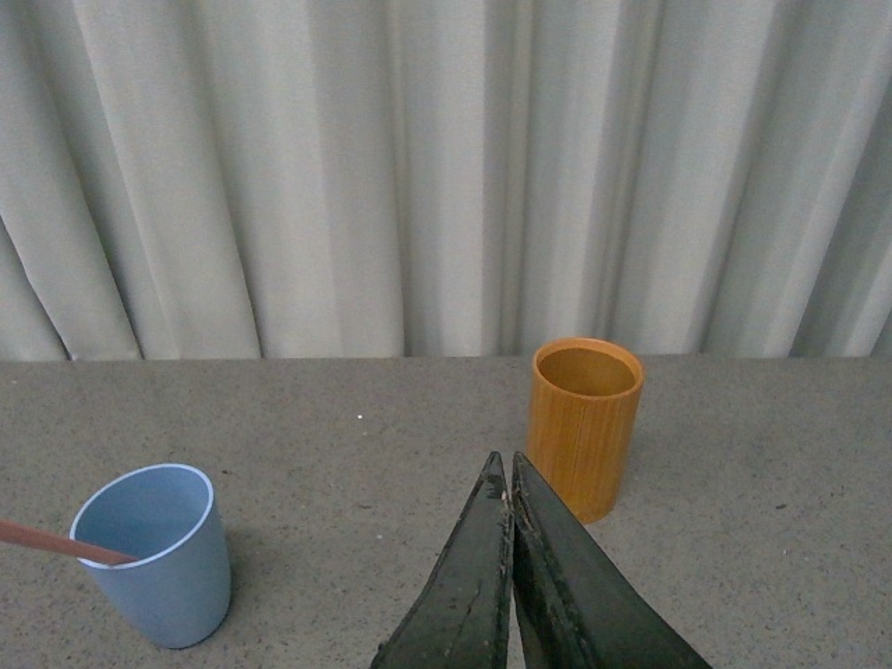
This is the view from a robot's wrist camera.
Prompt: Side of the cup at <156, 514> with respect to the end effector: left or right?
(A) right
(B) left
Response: (B)

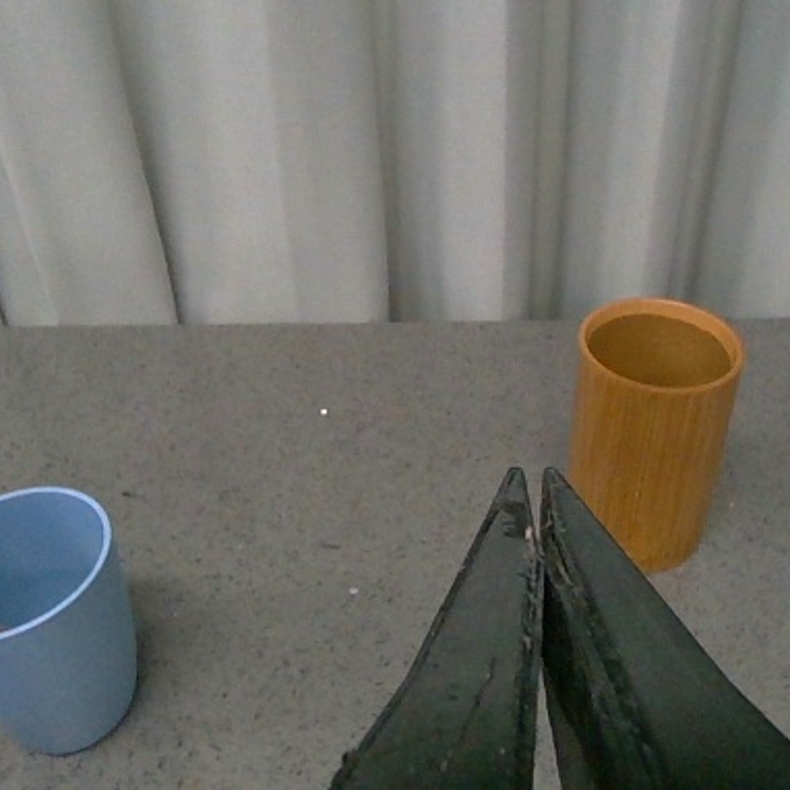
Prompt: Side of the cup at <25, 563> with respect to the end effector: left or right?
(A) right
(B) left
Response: (B)

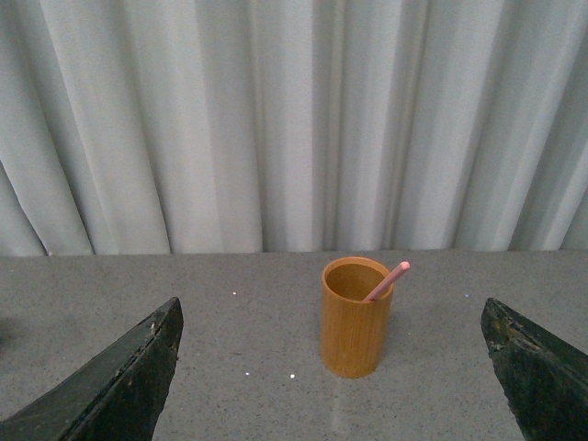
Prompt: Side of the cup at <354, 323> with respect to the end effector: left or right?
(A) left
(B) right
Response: (B)

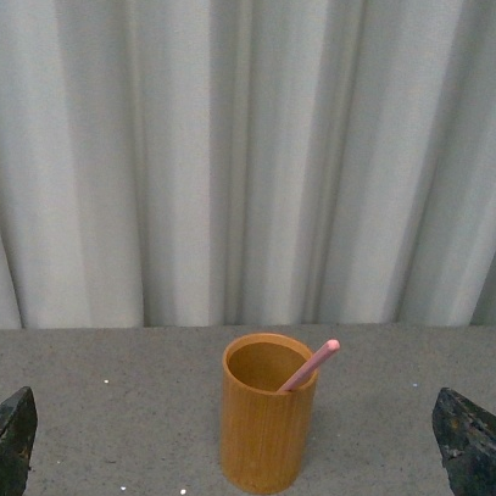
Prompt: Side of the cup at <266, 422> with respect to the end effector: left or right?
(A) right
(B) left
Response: (A)

